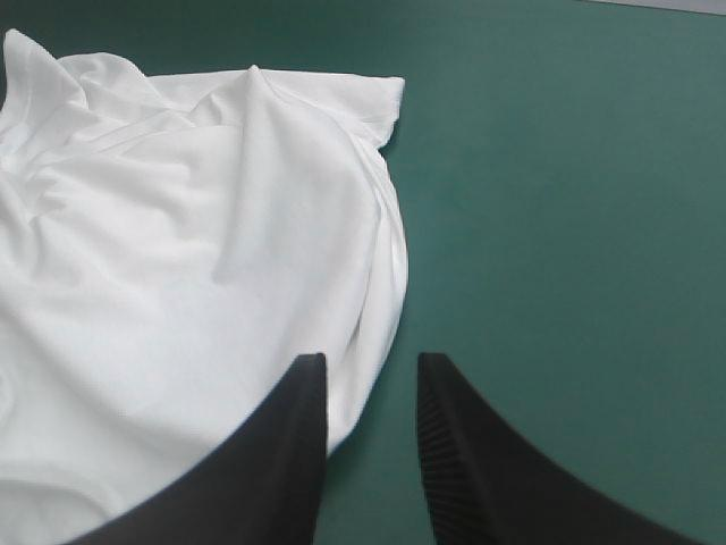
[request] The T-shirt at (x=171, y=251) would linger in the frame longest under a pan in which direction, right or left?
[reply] Left
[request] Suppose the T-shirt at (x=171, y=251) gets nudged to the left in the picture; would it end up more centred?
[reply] No
